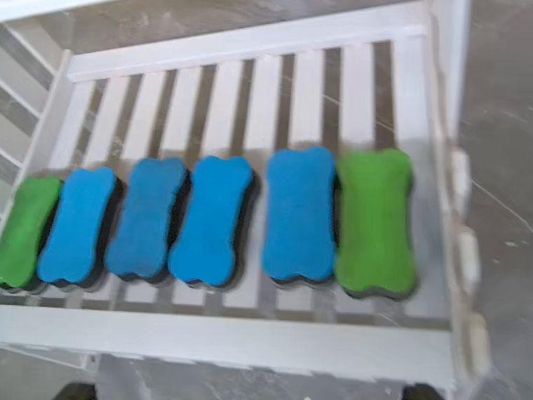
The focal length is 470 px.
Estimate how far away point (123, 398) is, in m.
0.387
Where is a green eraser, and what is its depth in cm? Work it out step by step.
Location: (376, 266)
Edges: (375, 152), (375, 293)
Apparent size = 293 - 152 = 141 px
Actual size ≈ 6.8 cm
Depth = focal length × actual size / apparent size = 470 × 6.8 / 141 = 22.7 cm
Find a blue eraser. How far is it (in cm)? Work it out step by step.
Location: (302, 172)
Edges: (298, 151), (298, 278)
Apparent size = 278 - 151 = 127 px
Actual size ≈ 6.6 cm
Depth = focal length × actual size / apparent size = 470 × 6.6 / 127 = 24.4 cm
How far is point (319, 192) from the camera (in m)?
0.254
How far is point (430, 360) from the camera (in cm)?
20.8
